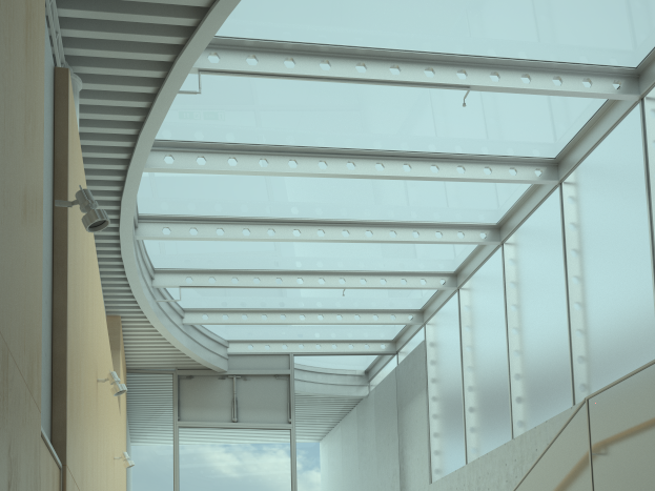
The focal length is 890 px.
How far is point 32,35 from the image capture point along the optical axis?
359 centimetres

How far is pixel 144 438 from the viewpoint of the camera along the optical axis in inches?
590

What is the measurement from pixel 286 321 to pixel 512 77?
688 cm

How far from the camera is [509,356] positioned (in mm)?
11204

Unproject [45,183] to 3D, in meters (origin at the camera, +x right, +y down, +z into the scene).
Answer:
(-1.30, -0.25, 4.57)

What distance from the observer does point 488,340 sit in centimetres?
1199

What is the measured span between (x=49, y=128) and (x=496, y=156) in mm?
6164

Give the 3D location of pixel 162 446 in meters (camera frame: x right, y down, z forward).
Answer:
(-2.80, 3.28, 14.99)

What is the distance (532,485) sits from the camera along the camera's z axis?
640 cm

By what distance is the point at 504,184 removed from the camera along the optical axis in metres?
10.8

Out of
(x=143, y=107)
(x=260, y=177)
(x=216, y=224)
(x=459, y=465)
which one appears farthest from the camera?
(x=459, y=465)

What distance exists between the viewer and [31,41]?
140 inches

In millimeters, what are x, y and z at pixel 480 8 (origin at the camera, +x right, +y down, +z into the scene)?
(1226, -1776, 7817)

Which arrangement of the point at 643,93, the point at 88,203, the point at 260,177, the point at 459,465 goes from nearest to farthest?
the point at 88,203, the point at 643,93, the point at 260,177, the point at 459,465

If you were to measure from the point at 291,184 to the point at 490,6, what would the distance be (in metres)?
3.35

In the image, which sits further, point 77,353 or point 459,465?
point 459,465

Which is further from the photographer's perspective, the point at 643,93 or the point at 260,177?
the point at 260,177

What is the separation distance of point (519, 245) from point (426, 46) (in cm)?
372

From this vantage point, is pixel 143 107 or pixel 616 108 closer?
pixel 143 107

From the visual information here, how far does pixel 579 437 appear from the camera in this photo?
576cm

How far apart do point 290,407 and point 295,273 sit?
3.59 metres

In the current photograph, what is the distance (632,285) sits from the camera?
8434mm

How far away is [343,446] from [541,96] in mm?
8267
